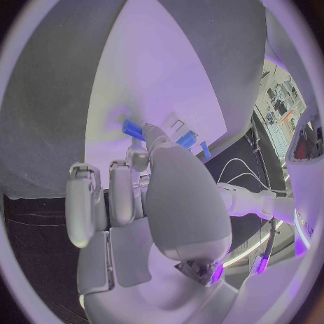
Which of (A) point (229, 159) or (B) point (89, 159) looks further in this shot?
(A) point (229, 159)

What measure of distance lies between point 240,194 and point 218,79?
0.41 meters

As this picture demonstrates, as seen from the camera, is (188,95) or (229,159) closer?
(188,95)

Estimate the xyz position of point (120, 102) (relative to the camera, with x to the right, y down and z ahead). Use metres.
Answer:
(-0.046, -0.053, 0.090)

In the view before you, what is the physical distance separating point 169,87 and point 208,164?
78.0cm

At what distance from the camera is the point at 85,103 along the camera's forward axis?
7.3 centimetres

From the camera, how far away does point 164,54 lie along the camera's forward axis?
66 millimetres

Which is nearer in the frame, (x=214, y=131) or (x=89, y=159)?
(x=89, y=159)

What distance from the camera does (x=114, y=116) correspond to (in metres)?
0.10

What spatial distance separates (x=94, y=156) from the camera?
14.1 cm

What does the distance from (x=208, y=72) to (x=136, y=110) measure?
10.5 cm

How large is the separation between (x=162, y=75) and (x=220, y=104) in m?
0.14

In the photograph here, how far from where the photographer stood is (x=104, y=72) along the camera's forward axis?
5.8cm

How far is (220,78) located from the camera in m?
0.11

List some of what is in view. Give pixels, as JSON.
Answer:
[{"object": "small blue peg", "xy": [133, 129]}]

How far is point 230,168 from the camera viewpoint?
25.73 inches

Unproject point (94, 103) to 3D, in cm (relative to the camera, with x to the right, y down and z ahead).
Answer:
(-7.0, -4.9, 7.6)

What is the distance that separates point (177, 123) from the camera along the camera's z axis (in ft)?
0.46
